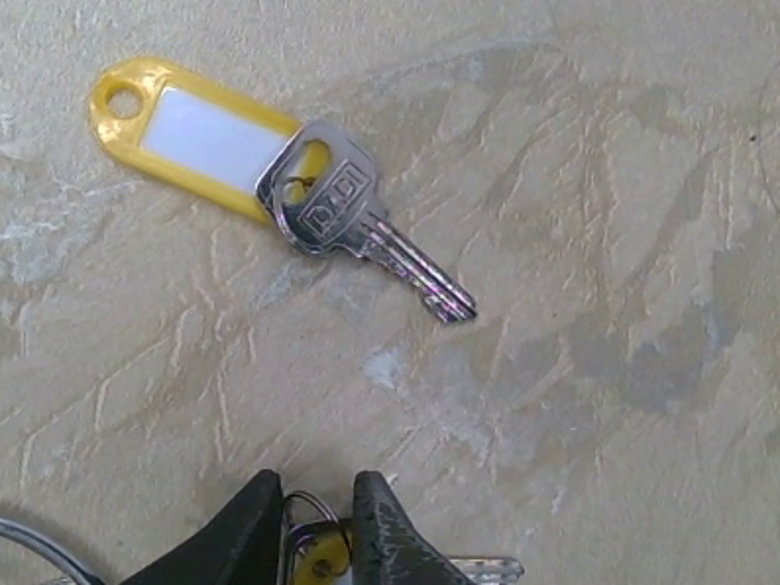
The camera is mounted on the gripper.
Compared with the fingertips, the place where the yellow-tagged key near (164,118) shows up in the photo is higher.
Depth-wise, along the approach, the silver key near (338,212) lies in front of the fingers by 44 mm.
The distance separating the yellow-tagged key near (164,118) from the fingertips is 77 mm.
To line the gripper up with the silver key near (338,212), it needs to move 4 mm right.
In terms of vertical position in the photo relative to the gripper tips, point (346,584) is further down.
